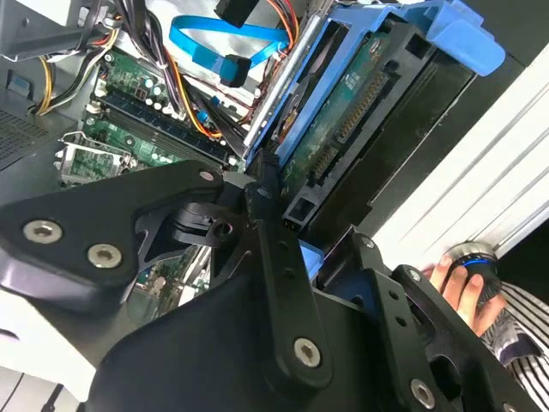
Question: At what distance from the camera does the spot at pixel (318,24) appear in cm?
Answer: 18.6 cm

Question: At what distance from the camera does the spot at pixel (54,33) appear in cm?
Answer: 23.2 cm

Question: At what distance from the camera does the spot at pixel (424,112) appear in cm?
Answer: 10.8 cm

Question: At what distance from the camera does the spot at pixel (486,388) appear in cm?
Answer: 8.3 cm

Question: At what distance from the camera does the spot at pixel (328,183) appear in cm?
Answer: 12.3 cm

Question: At what distance from the camera does the spot at pixel (388,388) appear in cm?
Answer: 6.9 cm

